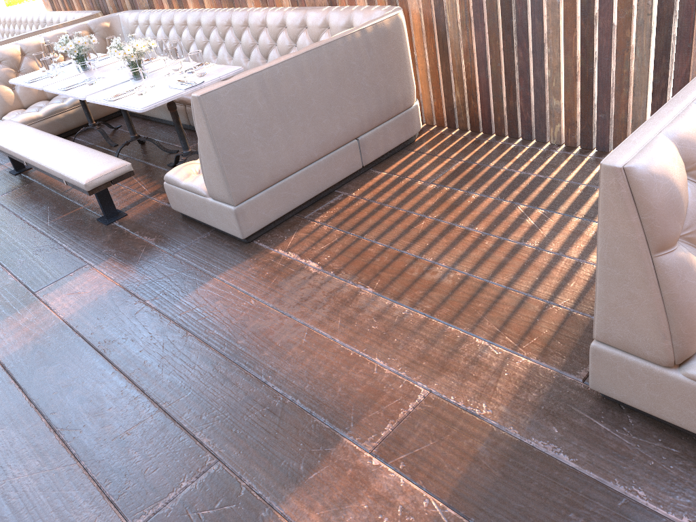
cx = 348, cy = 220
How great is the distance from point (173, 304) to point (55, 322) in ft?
1.99

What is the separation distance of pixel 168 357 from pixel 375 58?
210cm

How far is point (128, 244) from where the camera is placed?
140 inches

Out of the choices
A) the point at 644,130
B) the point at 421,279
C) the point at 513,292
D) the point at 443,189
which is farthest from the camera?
the point at 443,189

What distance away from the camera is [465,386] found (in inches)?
83.0

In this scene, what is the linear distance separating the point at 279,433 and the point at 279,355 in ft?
1.32

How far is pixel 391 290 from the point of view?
105 inches

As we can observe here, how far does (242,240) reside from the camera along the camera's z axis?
3294 mm

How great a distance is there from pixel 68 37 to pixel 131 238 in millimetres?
2481

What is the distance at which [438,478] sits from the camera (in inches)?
71.2

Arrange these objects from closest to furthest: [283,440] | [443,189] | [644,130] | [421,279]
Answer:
[644,130] → [283,440] → [421,279] → [443,189]

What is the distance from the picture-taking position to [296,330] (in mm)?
2550

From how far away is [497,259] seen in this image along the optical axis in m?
2.73

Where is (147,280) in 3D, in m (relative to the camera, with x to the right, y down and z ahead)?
(-1.05, 0.31, 3.14)

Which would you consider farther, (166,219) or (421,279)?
(166,219)

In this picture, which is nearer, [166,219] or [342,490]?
[342,490]

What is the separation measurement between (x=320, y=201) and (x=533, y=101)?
1432 mm

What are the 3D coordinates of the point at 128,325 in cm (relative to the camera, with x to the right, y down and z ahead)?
(-103, 49, 281)

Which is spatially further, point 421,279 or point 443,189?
point 443,189

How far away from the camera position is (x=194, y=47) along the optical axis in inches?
217

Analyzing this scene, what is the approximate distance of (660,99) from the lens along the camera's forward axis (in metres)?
3.09

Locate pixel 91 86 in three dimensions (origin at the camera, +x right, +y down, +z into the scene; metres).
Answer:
(-1.85, -0.96, 4.33)

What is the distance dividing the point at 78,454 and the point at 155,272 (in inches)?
46.2
